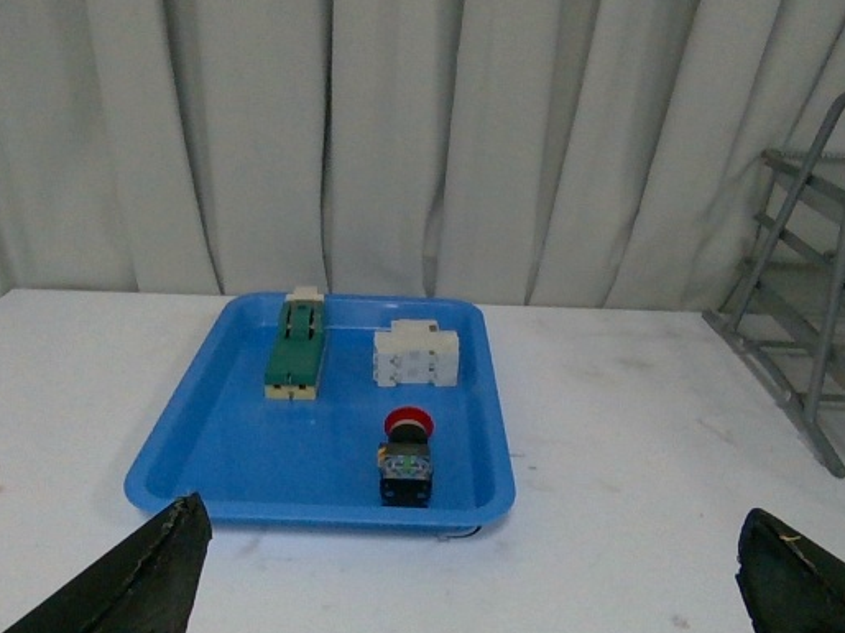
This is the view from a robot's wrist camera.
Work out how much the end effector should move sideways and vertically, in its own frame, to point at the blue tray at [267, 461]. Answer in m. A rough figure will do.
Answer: left: 0.11 metres / down: 0.25 metres
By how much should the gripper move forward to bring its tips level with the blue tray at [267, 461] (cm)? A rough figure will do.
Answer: 32 centimetres
